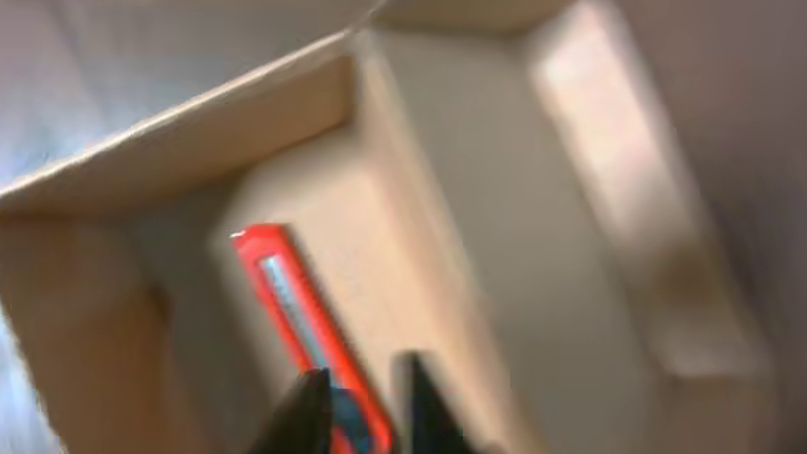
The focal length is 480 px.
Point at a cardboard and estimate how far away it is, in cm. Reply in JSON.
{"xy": [451, 144], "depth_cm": 17.1}
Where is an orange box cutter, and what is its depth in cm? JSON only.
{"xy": [365, 416], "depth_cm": 24.3}
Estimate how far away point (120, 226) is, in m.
0.244
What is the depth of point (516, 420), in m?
0.153
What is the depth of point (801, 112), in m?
0.255
